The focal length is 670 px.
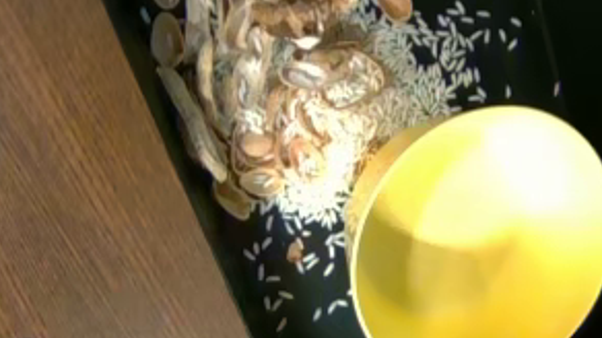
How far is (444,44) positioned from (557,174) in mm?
75

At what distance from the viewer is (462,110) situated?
295mm

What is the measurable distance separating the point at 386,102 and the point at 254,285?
9.7 centimetres

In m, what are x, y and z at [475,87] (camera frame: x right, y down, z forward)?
(0.079, -0.037, 0.295)

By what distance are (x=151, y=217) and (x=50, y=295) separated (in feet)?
0.160

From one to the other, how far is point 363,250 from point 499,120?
79mm

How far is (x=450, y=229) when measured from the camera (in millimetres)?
303

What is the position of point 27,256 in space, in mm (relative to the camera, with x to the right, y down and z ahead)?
(-104, 33, 274)

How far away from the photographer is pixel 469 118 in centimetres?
24.9

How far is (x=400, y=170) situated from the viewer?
0.952ft

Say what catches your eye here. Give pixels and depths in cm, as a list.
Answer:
- scraps (275, 75): 26.5 cm
- bowl (481, 250): 30.6 cm

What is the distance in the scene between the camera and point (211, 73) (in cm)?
26.1

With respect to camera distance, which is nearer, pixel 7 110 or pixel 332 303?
pixel 7 110

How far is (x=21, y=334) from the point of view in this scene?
28.0 cm

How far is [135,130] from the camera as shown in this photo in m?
0.271

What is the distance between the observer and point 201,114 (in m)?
0.264

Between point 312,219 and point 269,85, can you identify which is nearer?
point 269,85
